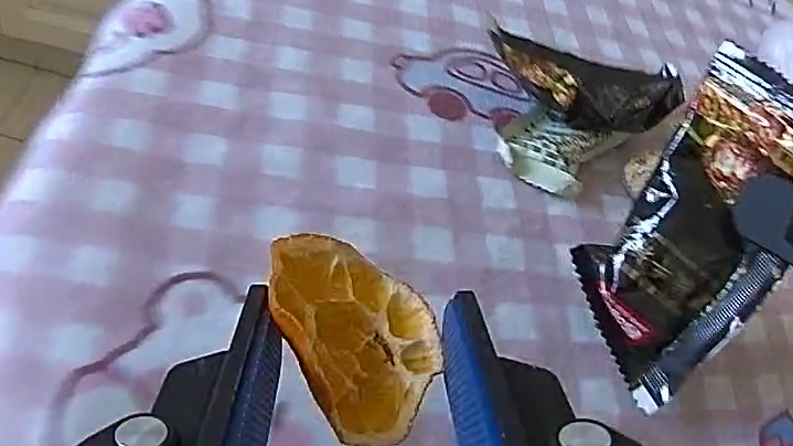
Would the lens need a shorter focus distance for the orange peel near 353,354 than for the black snack wrapper near 711,237?
yes

Is the black snack wrapper near 711,237 closer to the image's right edge than to its left edge?
yes

When swapping the black snack wrapper near 711,237 and the orange peel near 353,354, which object travels toward the left of the frame: the orange peel near 353,354 or the black snack wrapper near 711,237?
the black snack wrapper

